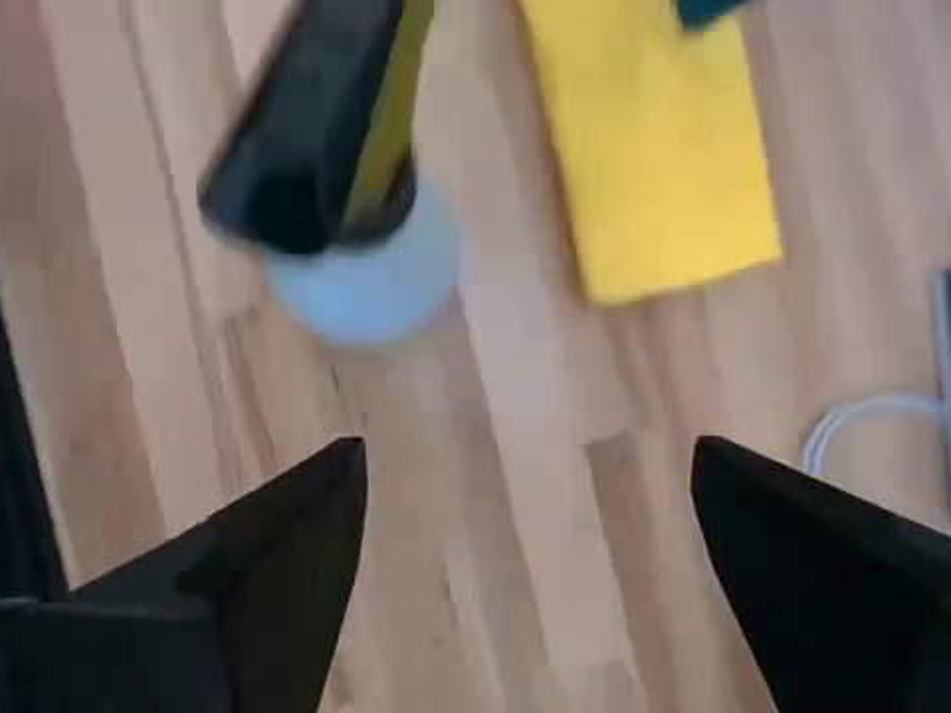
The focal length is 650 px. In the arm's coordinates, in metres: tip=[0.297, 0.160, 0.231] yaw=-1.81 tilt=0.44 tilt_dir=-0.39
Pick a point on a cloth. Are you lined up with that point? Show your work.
Cloth: pixel (652, 137)
Where the gripper would land: (468, 428)
Error right in the image: about 0.095 m
Error up in the image: about 0.154 m
Image right, in the arm's axes = (cos(yaw), sin(yaw)) = (cos(-1.81), sin(-1.81)) = (-0.237, -0.972)
Image up, in the arm's axes = (-sin(yaw), cos(yaw)) = (0.972, -0.237)
Move = error right * image right + error up * image up = 0.095 * (-0.237, -0.972) + 0.154 * (0.972, -0.237) = (0.127, -0.129) m
Target = tip + move = (0.297, 0.160) + (0.127, -0.129) = (0.424, 0.031) m
Length of the move = sqrt(0.127^2 + (-0.129)^2) = 0.181 m
Lined up (within 0.02 m)? 0.181 >= 0.02, so no
